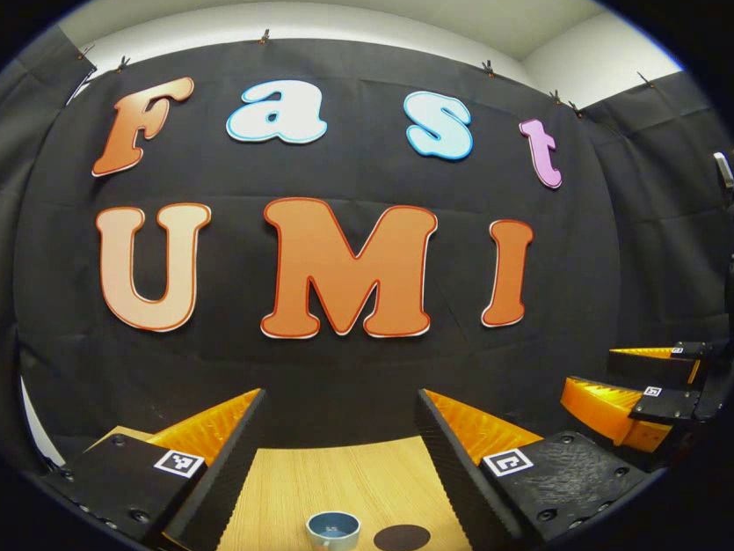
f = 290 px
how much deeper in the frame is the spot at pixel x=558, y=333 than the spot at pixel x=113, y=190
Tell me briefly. I'd say 267 millimeters.
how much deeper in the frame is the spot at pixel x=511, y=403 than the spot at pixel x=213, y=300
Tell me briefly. I'd say 193 millimeters.
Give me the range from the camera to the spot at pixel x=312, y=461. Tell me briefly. Roughly 504 millimeters from the viewpoint.
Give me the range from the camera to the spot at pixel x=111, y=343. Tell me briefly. About 409 millimeters from the camera.
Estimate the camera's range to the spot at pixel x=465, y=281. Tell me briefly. Looks like 585 millimeters.
